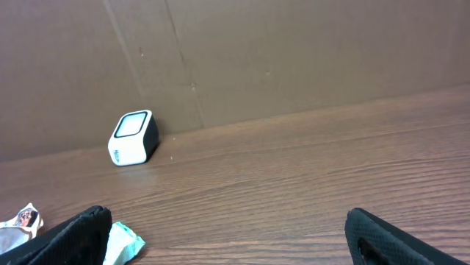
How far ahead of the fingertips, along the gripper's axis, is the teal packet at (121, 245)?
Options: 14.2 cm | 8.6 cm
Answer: 14.2 cm
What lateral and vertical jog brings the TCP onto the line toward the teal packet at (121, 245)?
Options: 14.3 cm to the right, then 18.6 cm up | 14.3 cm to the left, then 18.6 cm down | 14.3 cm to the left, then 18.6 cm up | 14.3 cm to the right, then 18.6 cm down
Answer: 14.3 cm to the left, then 18.6 cm down
